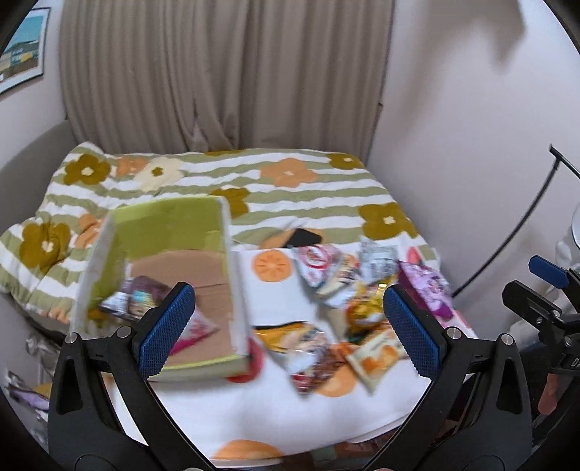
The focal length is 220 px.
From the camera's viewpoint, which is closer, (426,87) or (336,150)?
(426,87)

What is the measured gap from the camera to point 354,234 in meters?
0.929

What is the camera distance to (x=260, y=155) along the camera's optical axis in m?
1.358

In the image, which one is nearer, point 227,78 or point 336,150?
point 227,78

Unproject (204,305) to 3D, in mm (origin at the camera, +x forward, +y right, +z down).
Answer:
(396, -166, 162)

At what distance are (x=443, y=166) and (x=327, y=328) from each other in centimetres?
94.3

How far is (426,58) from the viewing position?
75.2cm

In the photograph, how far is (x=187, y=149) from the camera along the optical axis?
1.332 meters

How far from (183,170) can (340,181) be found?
90.6 centimetres

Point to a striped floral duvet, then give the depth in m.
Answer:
(290, 188), 1.145 m

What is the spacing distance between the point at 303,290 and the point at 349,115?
1.362 metres

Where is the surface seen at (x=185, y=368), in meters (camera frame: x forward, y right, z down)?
(0.224, -0.136, 0.190)

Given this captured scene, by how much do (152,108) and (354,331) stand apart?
1.565 meters

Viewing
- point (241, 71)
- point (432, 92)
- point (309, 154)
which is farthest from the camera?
point (309, 154)

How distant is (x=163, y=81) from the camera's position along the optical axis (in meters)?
0.964

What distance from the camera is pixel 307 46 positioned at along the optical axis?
1038 mm

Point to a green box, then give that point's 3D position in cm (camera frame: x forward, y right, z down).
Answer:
(170, 232), at (46.2, -27.3, 2.0)

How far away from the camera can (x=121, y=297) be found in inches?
11.51

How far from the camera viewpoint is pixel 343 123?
1456 millimetres
